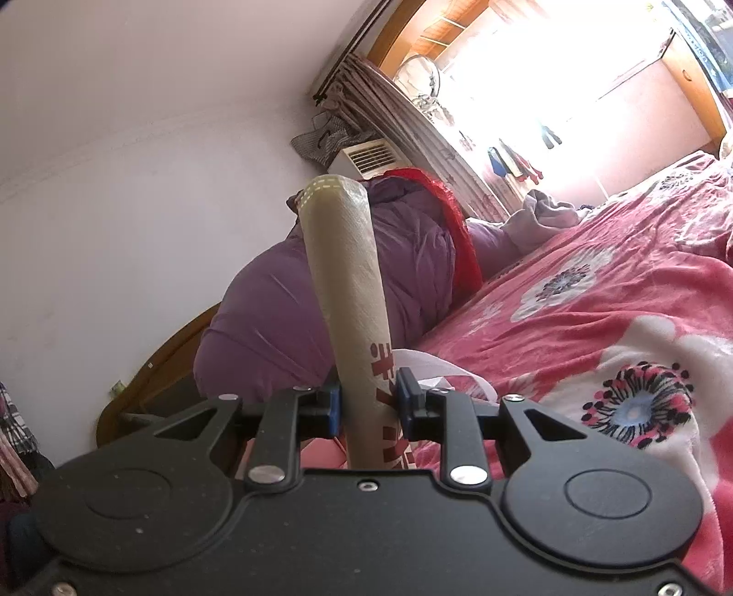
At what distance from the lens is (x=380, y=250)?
0.845 metres

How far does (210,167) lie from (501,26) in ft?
9.890

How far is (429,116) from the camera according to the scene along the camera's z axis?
2.482 m

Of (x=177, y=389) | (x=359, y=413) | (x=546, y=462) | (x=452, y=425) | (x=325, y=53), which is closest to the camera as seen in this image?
(x=546, y=462)

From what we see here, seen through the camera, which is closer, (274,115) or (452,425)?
(452,425)

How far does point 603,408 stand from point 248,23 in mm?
2527

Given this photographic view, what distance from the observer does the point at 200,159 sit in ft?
6.706

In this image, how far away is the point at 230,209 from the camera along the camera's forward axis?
2.068 m

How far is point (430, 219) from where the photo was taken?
0.902m

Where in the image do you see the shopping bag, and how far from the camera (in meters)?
(353, 294), 0.114 meters

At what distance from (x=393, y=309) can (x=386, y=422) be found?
73.1cm

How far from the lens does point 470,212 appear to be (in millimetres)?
2315

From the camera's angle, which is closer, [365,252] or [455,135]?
[365,252]

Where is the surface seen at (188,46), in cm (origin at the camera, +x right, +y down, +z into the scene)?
(-111.6, -154.2, 146.9)

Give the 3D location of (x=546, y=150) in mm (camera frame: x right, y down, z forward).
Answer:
(1655, -1354, 2661)

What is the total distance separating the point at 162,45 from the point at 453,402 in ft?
7.563

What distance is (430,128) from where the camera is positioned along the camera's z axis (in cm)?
231.8

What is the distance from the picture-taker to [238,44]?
1722 mm
